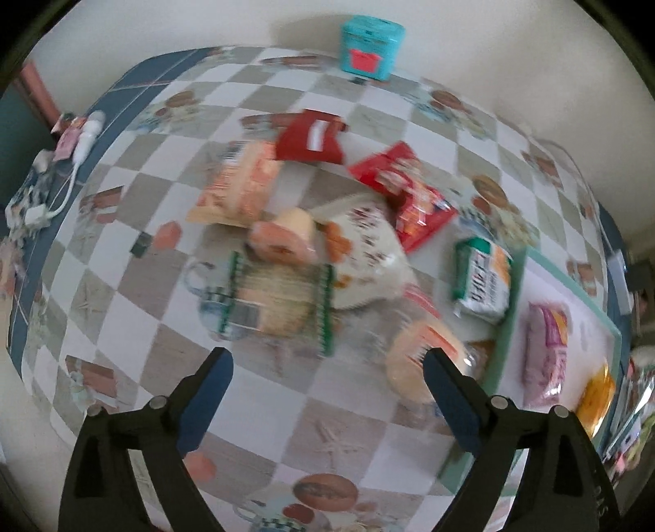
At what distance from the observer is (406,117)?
0.252 m

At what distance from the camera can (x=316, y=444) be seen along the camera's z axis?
0.525 feet

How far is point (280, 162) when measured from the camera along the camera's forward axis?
0.204 m

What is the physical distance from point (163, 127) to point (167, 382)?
304 mm

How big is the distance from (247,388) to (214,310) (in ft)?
0.213

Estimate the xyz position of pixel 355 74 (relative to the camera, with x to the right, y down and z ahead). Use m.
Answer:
(0.042, -0.303, 0.275)

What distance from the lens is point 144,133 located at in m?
0.229

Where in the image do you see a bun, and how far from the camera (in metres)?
(416, 368), 0.139 metres

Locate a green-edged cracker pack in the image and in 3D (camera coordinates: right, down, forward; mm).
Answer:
(278, 303), at (-31, 15, 165)

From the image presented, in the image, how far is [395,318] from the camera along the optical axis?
18.7 cm

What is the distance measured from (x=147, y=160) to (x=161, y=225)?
0.108m

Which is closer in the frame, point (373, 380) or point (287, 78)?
point (373, 380)

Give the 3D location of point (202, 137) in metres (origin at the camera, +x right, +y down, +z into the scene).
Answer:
(-0.140, -0.163, 0.227)

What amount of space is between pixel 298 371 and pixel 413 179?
16.7cm

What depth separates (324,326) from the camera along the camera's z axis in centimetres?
17.2

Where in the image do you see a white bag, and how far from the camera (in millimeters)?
[364,250], 181 millimeters

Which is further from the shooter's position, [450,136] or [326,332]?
[450,136]

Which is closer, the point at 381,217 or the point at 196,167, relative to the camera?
the point at 381,217

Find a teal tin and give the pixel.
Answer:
[370,49]

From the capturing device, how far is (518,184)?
24.1 cm

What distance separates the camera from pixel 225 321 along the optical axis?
0.172m
